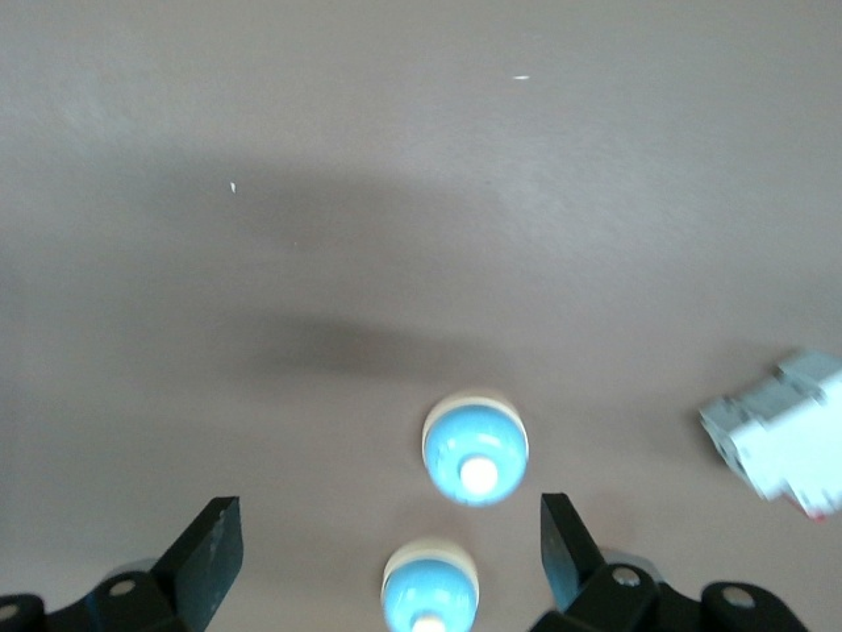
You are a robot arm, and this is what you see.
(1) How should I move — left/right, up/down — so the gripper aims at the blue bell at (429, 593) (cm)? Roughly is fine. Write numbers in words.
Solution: two centimetres right, then twelve centimetres down
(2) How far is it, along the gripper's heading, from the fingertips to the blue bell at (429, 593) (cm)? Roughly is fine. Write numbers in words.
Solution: thirteen centimetres
